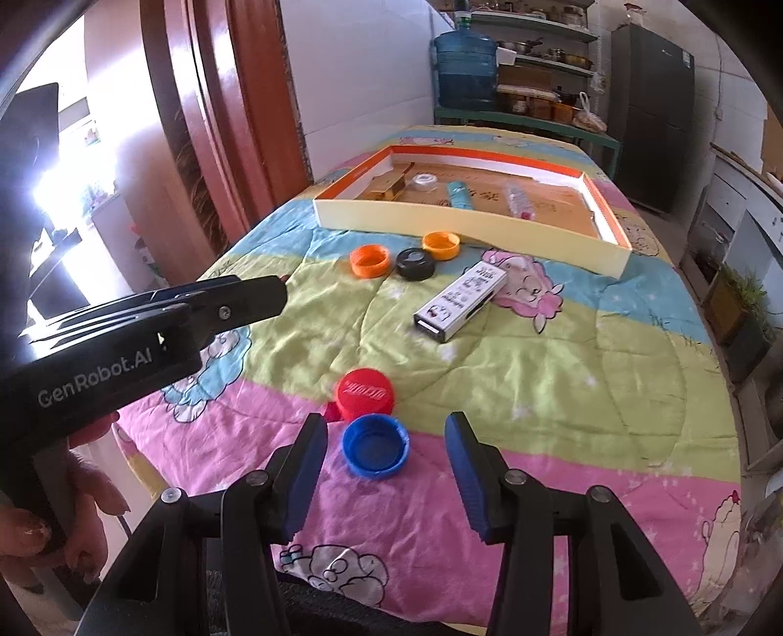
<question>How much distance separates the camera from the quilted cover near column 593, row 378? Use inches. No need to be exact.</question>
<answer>6 in.</answer>
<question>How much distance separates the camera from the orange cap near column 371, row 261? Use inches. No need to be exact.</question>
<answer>9 in.</answer>
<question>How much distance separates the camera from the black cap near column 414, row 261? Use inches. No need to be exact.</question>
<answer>9 in.</answer>
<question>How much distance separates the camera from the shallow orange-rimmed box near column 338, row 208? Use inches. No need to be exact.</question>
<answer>10 in.</answer>
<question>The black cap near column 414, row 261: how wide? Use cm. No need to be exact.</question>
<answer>3 cm.</answer>
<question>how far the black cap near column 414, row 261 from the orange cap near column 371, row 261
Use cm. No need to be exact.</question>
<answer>4 cm.</answer>
